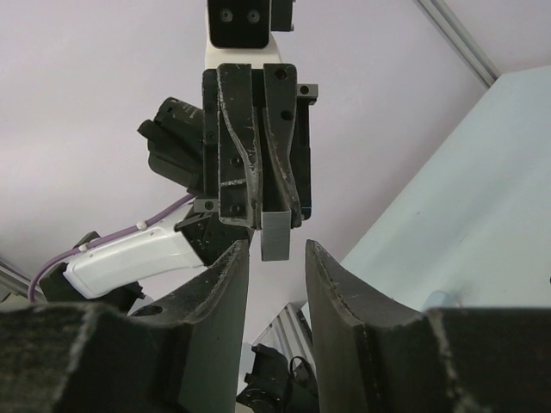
Distance of the spot at [4, 93] from camera < 1100 mm?

yep

Depth estimate for the spot at [115, 346], please.

35 mm

Kindly provide the distance between the spot at [1, 197] and the spot at [425, 67].

958 mm

Which is at a greater distance from the camera, the spot at [425, 67] or the spot at [1, 197]?

the spot at [425, 67]

Find the distance between the spot at [275, 394] and the camera.

489 mm

How far from the camera would you say the spot at [138, 274] is?

364 mm

